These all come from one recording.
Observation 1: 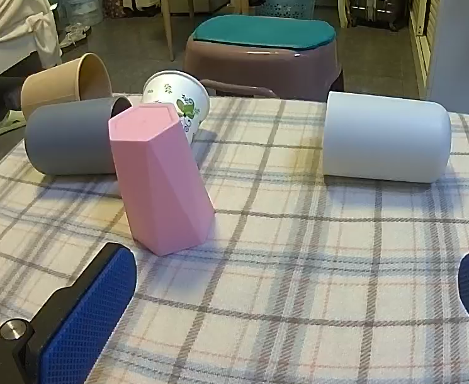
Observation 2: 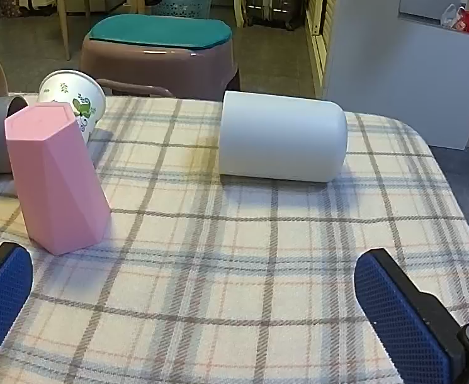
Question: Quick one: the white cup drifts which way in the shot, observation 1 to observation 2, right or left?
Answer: left

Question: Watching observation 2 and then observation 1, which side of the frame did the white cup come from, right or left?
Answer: left

